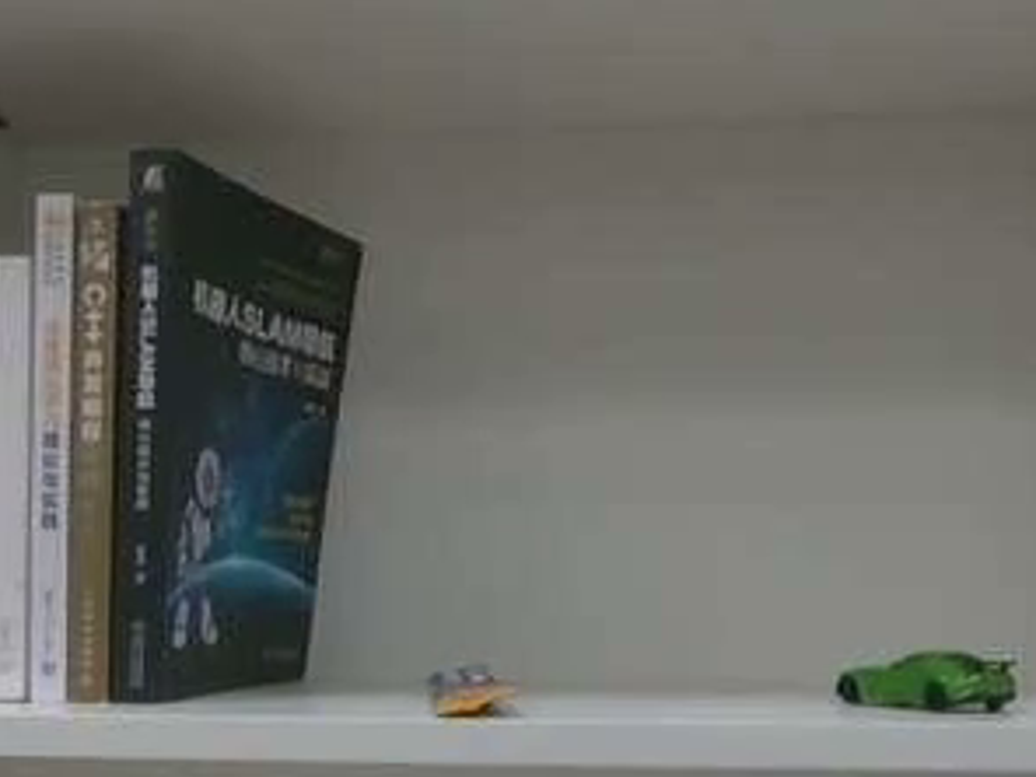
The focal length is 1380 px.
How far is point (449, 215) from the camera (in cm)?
80.8
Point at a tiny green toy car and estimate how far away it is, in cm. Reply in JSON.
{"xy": [929, 680], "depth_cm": 57.9}
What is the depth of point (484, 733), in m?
0.552
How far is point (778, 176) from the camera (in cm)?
78.3
